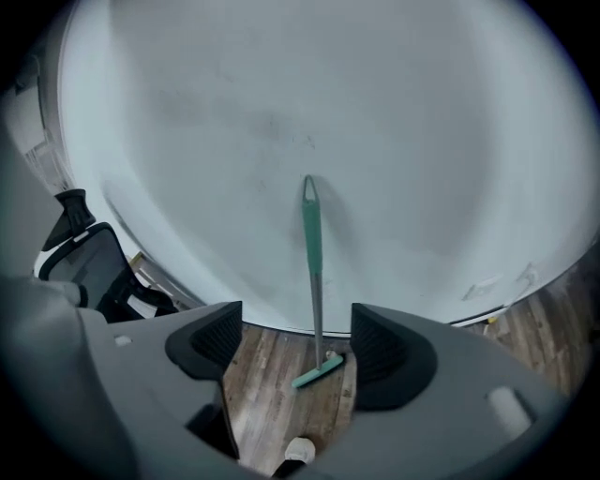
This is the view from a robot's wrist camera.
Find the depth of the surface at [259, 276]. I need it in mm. 294
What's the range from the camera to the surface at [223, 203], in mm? 194
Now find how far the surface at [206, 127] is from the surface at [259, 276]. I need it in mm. 273
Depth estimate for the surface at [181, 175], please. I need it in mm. 183
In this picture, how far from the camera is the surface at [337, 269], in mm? 208
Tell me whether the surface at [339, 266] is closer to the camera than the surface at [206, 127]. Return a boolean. False
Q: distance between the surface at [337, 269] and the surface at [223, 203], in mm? 198
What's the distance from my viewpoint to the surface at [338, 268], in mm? 206
